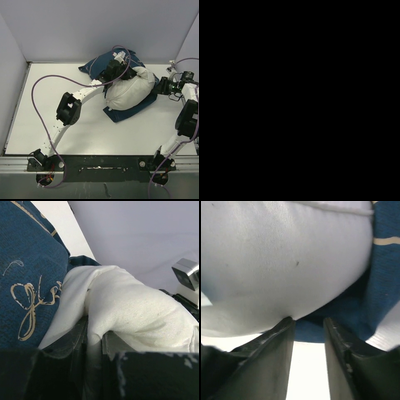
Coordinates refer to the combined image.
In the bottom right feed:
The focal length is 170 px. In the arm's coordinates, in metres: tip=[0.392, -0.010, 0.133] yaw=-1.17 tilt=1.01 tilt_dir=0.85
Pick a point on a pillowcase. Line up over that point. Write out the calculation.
Pillowcase: at (395, 275)
Going straight down, the gripper lands at: (358, 310)
Offset right in the image ≈ 0.068 m
Offset up in the image ≈ 0.037 m
Image right, in the arm's axes = (cos(yaw), sin(yaw)) = (cos(-1.17), sin(-1.17)) = (0.390, -0.921)
Image up, in the arm's axes = (-sin(yaw), cos(yaw)) = (0.921, 0.390)
Move = offset right × image right + offset up × image up = 0.068 × (0.390, -0.921) + 0.037 × (0.921, 0.390) = (0.061, -0.048) m
Target = tip + move = (0.392, -0.010) + (0.061, -0.048) = (0.453, -0.058) m
Length of the move = √(0.061² + (-0.048)²) = 0.078 m
Lined up before moving (within 0.02 m)? 0.078 ≥ 0.02, so no
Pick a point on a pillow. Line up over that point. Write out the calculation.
Pillow: at (275, 259)
Going straight down, the gripper lands at: (358, 310)
Offset right in the image ≈ 0.010 m (measured in the arm's xy plane; from this camera angle, the point appears left of the landing spot)
Offset up in the image ≈ 0.044 m
Image right, in the arm's axes = (cos(yaw), sin(yaw)) = (cos(-1.17), sin(-1.17)) = (0.390, -0.921)
Image up, in the arm's axes = (-sin(yaw), cos(yaw)) = (0.921, 0.390)
Move = offset right × image right + offset up × image up = 0.010 × (0.390, -0.921) + 0.044 × (0.921, 0.390) = (0.044, 0.008) m
Target = tip + move = (0.392, -0.010) + (0.044, 0.008) = (0.436, -0.002) m
Length of the move = √(0.044² + 0.008²) = 0.045 m
Lined up before moving (within 0.02 m)? 0.045 ≥ 0.02, so no
